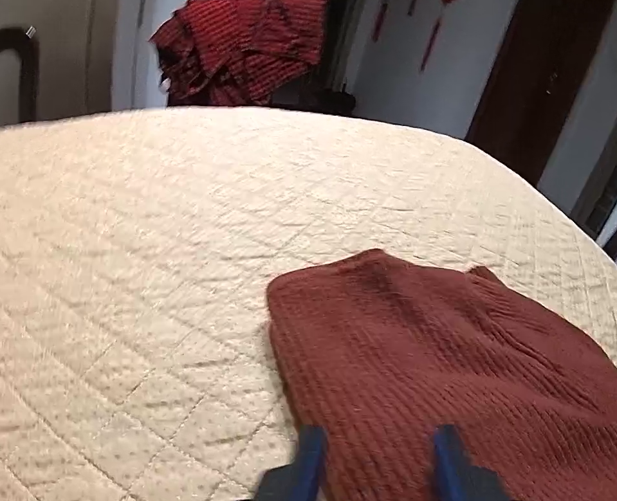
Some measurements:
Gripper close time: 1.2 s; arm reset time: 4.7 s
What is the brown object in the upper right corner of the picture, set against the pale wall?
A dark wooden door

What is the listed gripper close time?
1.2 s

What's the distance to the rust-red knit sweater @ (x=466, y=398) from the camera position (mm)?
Around 143 mm.

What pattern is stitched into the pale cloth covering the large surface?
A diamond quilted pattern

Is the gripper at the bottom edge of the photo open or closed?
The gripper is open.

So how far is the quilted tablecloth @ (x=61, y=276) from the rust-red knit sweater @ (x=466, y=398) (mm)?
Around 242 mm.

